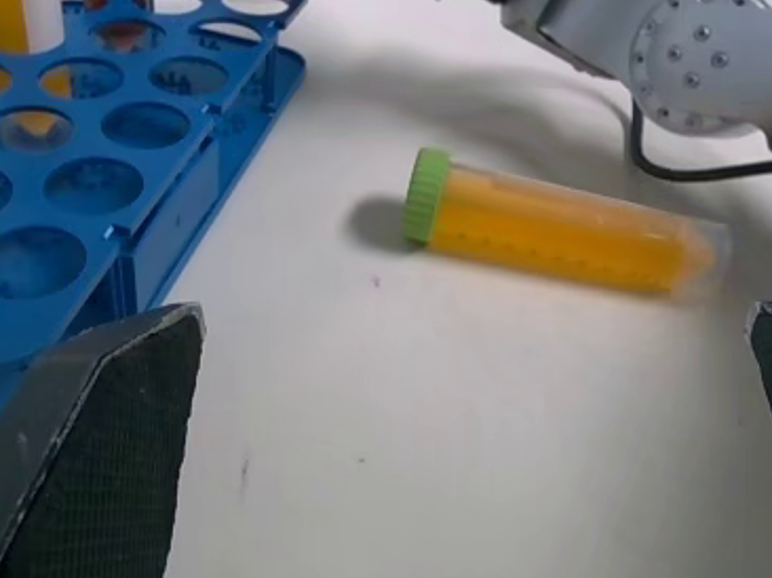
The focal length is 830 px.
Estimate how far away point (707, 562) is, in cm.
21.7
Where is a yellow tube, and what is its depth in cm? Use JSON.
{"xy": [469, 214], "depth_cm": 29.3}
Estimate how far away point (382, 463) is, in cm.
23.0
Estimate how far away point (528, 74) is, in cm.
41.1
